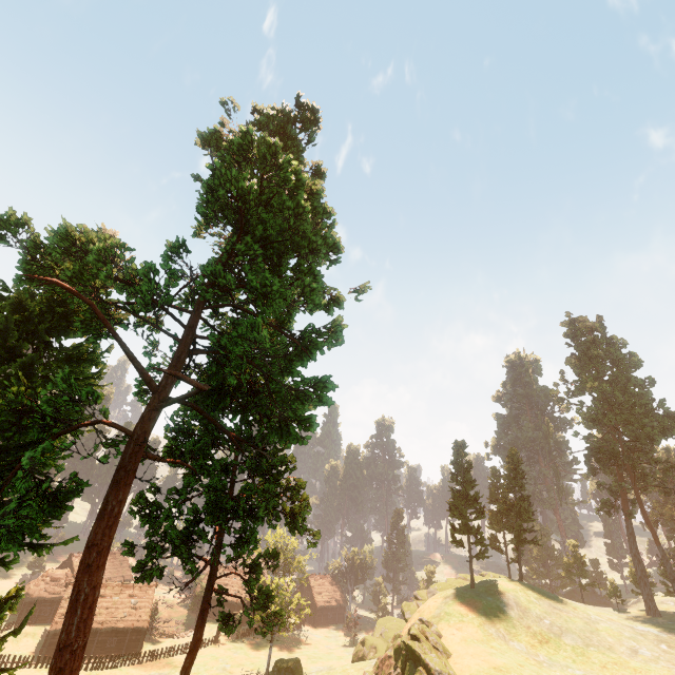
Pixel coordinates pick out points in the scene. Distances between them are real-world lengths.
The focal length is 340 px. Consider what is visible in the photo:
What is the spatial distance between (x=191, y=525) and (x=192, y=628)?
63.3 m

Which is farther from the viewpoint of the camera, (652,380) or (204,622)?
(652,380)

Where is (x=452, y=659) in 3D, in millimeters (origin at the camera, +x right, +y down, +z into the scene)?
(9175, 25598, 26812)

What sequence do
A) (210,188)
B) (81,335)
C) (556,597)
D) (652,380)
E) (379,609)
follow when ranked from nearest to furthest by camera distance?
(210,188), (81,335), (556,597), (652,380), (379,609)

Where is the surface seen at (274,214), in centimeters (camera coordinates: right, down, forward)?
(-388, -759, 2084)

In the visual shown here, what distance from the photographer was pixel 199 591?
65.2 m

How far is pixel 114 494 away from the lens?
12.1 metres

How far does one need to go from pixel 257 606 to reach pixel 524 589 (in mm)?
34646

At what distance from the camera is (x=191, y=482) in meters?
20.2

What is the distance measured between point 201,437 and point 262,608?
11824 mm

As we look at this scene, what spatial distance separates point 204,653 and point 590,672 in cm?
4819

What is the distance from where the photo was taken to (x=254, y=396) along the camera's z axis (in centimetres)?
1908

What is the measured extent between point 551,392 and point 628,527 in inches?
793

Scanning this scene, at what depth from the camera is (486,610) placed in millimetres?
34500

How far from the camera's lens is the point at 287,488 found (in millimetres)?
22609

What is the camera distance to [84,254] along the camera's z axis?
14.8 meters

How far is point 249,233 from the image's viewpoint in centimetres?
1723

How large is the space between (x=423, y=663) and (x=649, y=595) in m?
38.2

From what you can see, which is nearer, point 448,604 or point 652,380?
point 448,604

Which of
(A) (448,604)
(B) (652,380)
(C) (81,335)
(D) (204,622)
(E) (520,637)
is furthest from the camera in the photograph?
(B) (652,380)

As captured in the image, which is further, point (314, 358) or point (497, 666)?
point (497, 666)

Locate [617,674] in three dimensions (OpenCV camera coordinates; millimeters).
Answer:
(23529, 28315, 28359)

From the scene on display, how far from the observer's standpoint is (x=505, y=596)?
37000mm
